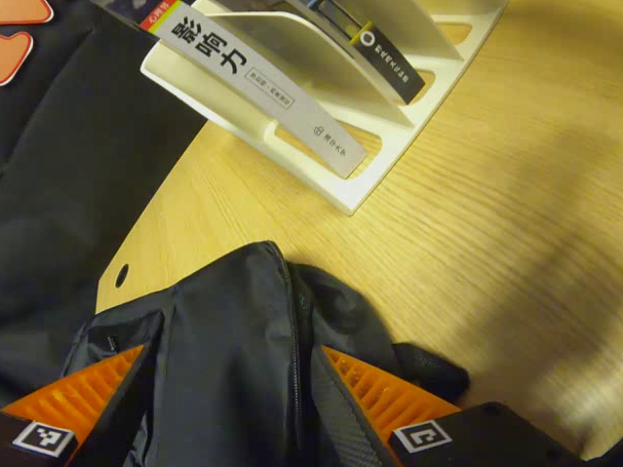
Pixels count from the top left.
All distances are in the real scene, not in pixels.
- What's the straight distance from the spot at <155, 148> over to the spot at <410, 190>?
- That's roughly 579 millimetres.
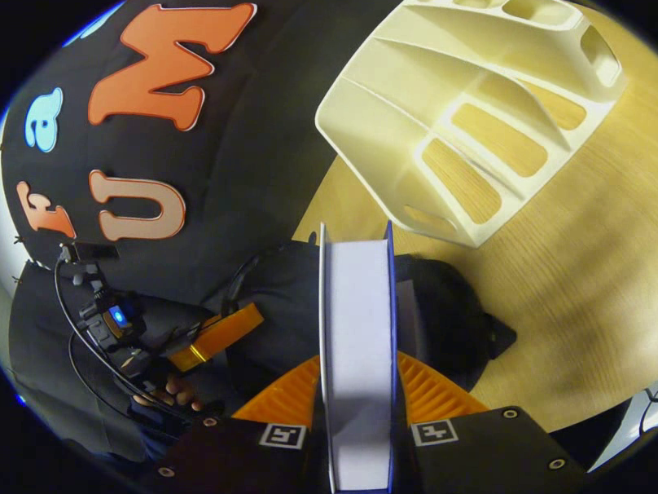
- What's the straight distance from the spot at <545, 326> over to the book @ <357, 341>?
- That's roughly 197 millimetres.
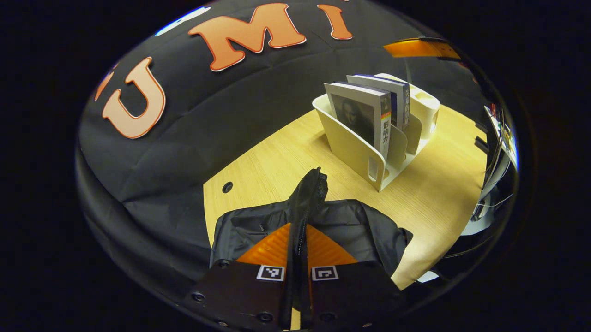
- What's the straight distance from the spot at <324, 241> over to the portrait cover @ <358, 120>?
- That's roughly 274 millimetres.
